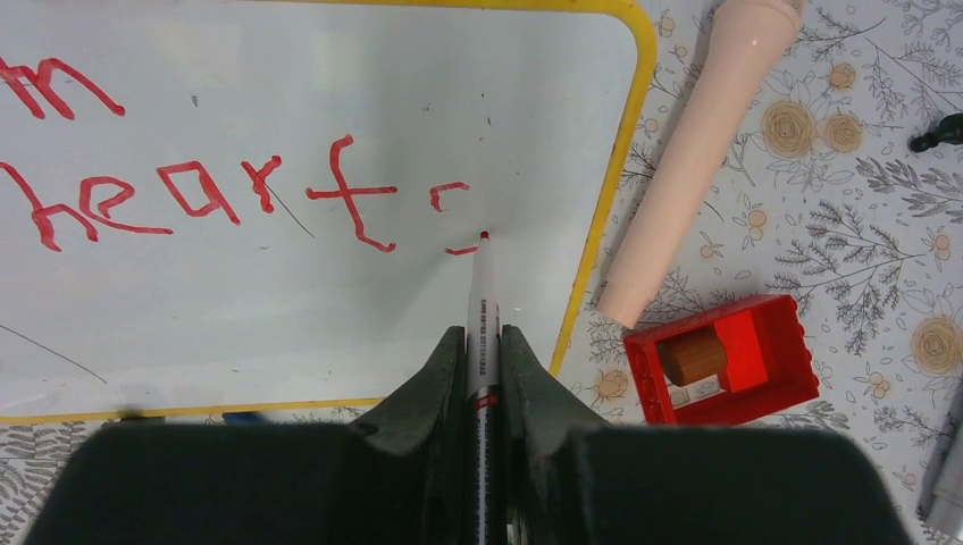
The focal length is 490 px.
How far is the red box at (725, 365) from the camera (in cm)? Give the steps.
Physical size ≈ 10.3 cm
Edge pixels: (639, 391), (803, 343)
Apparent size = √((803 - 639)² + (391 - 343)²) = 171 px
Depth = focal length · physical size / apparent size = 490 · 10.3 / 171 = 29.5 cm
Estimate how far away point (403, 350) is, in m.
0.241
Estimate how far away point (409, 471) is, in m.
0.048
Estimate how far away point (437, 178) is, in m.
0.171
